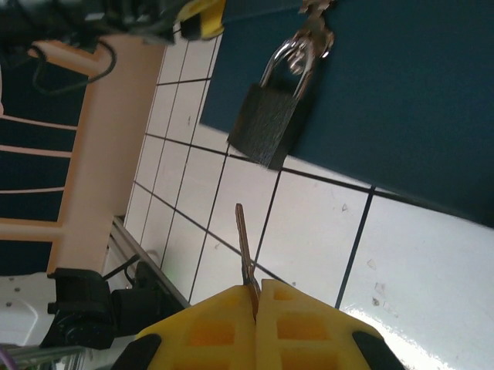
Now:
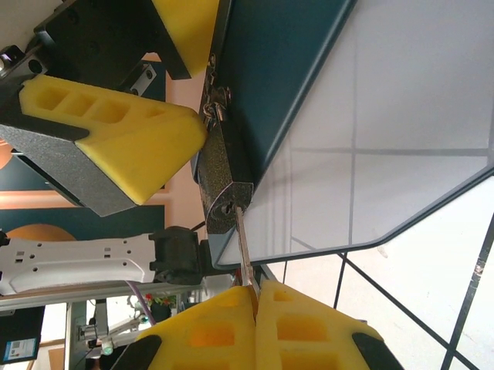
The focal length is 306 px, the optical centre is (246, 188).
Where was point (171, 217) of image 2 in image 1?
[59, 258]
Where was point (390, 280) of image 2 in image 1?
[402, 343]
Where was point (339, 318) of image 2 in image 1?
on the gripper
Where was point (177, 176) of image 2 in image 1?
[77, 208]
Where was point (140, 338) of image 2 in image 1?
on the gripper
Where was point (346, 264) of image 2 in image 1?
hidden
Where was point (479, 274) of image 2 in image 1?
out of view
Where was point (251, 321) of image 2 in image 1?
on the gripper
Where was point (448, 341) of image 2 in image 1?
out of view
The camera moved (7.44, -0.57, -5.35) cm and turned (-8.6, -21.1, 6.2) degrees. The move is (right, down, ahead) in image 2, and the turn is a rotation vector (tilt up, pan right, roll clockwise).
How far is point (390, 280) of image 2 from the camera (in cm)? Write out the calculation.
Match in image 1: (402, 343)
Lens distortion: small
Corrected for the turn = (402, 343) rotated by (8.6, 21.1, -6.2) degrees = (587, 300)
Shift in x = 587 - 390 = 197 px
Pixels from centre = 587 - 246 = 341 px
Depth = (focal length × move right - pixels from centre × move ahead) / shift = (306 × 7.44 - 341 × (-5.35)) / 197 = (2276.64 - (-1824.35)) / 197 = 4100.99 / 197 = 20.8 cm
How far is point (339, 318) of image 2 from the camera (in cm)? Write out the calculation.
Match in image 1: it moves with the camera, so can't triangulate
Depth ≈ 6.8 cm
